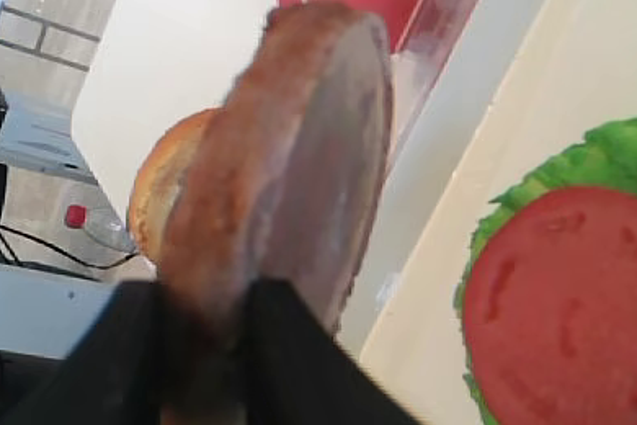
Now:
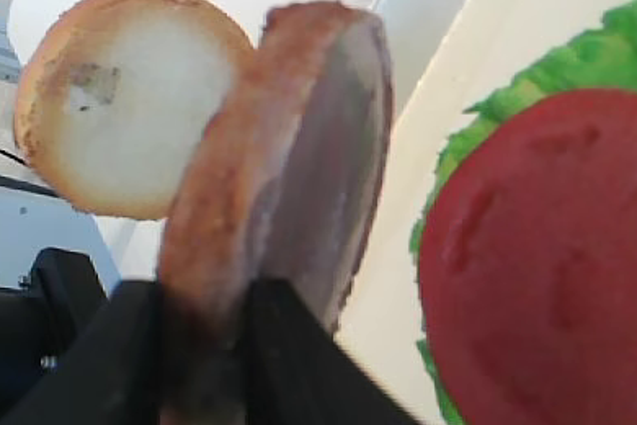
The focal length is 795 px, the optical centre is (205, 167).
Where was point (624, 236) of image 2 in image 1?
[606, 288]
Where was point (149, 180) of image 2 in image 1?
hidden
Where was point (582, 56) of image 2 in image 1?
[571, 162]
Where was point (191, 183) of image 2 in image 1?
moved
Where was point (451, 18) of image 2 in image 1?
[472, 130]
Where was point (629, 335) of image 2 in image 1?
[614, 357]
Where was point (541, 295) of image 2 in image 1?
[552, 333]
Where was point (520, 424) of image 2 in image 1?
out of view
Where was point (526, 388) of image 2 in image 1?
[546, 400]
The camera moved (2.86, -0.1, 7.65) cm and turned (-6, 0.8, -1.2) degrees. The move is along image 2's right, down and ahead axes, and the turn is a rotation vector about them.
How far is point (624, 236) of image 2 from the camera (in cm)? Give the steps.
Same point in image 1: (606, 288)
Lens distortion: small
With the camera's turn undone = (606, 288) rotated by (6, -0.8, 1.2) degrees = (586, 211)
Shift in x = 586 - 624 = -38 px
Pixels from centre = 586 - 205 = 381 px
Depth = (focal length * move right - pixels from centre * move ahead) / shift = (795 * 2.86 - 381 * 7.65) / (-38) = (2273.7 - 2914.65) / (-38) = -640.95 / (-38) = 16.9 cm
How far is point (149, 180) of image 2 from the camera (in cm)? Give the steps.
Same point in image 1: hidden, so can't triangulate
Estimated depth ≈ 31.3 cm
